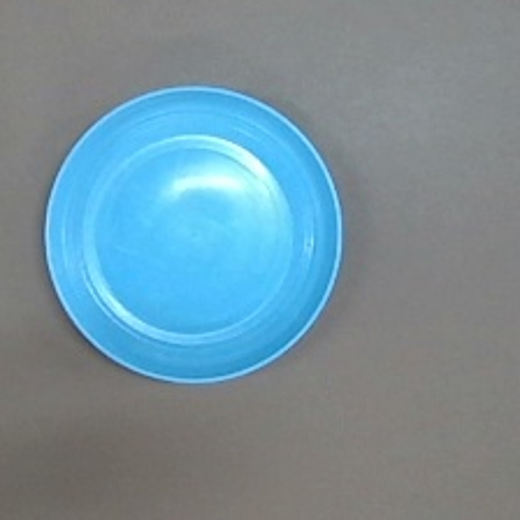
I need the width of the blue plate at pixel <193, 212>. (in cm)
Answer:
19.7 cm.
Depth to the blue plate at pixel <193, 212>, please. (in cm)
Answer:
61.3 cm.
